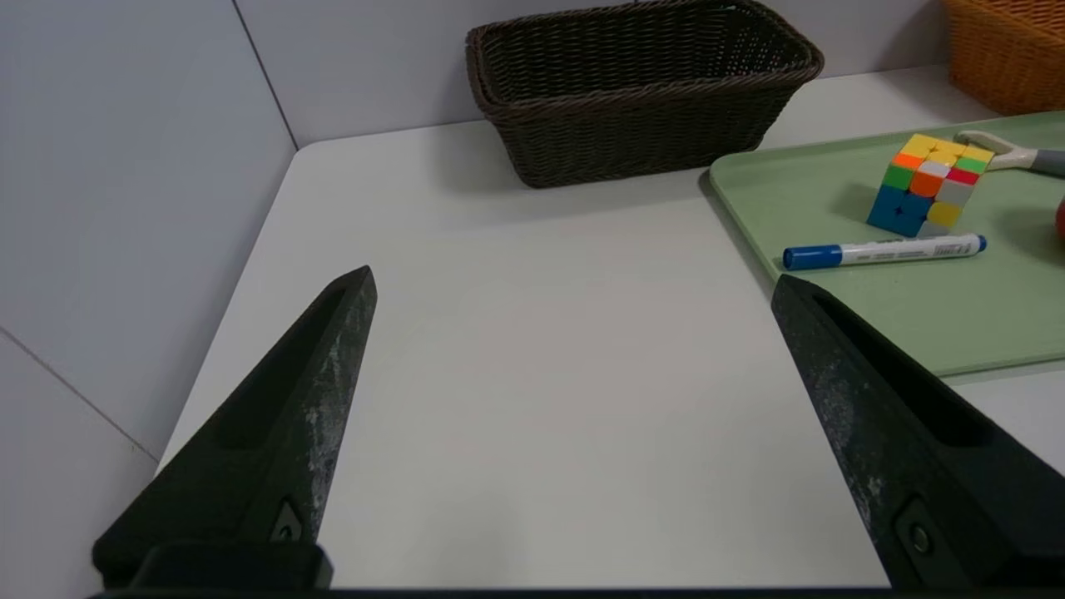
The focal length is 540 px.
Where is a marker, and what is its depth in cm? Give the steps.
Location: (884, 251)
Edges: (782, 260), (986, 243)
Apparent size = √((986 − 782)² + (260 − 243)²) = 205 px
Real size ≈ 14.6 cm
Distance = focal length × real size / apparent size = 540 × 14.6 / 205 = 38.5 cm
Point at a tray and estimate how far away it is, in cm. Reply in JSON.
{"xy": [982, 324], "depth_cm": 35.3}
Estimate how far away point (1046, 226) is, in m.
0.413
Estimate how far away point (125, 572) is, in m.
0.061
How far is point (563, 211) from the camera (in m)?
0.487
